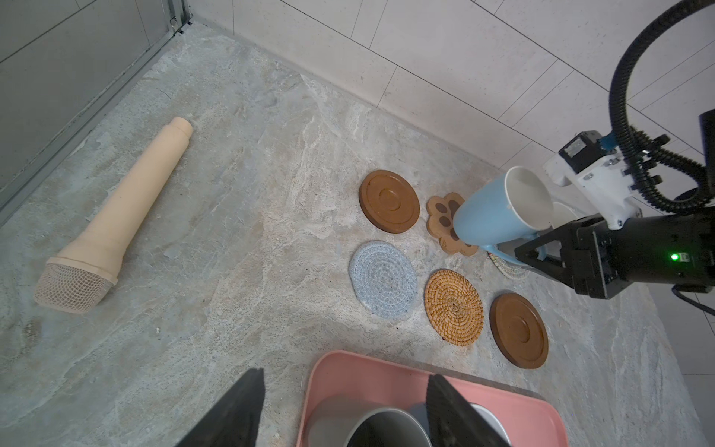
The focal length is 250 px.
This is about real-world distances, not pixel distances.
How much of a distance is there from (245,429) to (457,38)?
1.826 ft

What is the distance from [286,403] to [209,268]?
0.545ft

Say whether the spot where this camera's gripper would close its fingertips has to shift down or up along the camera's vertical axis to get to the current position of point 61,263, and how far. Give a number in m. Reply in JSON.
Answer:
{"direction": "up", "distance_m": 0.031}

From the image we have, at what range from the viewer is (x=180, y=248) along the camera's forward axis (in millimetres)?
293

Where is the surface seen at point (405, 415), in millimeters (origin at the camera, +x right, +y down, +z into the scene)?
(46, 127, 192)

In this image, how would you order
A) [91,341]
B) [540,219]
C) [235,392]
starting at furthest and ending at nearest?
[540,219], [91,341], [235,392]

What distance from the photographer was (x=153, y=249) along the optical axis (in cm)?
28.4

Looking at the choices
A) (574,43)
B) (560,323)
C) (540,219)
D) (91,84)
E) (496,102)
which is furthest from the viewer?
(496,102)

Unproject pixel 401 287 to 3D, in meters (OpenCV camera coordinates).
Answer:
(0.082, 0.068, 0.366)

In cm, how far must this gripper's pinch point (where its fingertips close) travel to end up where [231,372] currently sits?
22.3

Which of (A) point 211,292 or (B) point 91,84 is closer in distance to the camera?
(A) point 211,292

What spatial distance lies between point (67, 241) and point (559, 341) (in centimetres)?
71.0

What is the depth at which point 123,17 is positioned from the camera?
38.1 cm

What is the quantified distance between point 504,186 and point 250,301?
1.093 ft

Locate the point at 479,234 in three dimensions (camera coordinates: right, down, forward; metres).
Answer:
(0.194, -0.004, 0.362)

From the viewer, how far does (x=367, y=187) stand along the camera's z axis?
1.359 feet

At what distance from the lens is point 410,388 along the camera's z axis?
31.7 cm

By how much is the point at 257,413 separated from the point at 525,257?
0.354 metres

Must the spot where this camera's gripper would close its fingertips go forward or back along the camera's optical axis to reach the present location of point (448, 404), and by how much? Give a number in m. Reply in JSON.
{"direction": "back", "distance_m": 0.019}

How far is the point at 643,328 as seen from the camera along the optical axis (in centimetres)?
53.8

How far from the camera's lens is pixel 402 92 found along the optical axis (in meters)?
0.518

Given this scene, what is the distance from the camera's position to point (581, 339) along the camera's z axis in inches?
18.15

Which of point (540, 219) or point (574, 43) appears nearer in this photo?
point (540, 219)

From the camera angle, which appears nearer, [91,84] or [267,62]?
[91,84]

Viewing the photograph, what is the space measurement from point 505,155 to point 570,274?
0.408m

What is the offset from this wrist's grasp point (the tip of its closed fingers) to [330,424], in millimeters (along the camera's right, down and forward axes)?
(-11, 98, 120)

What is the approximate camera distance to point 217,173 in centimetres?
34.4
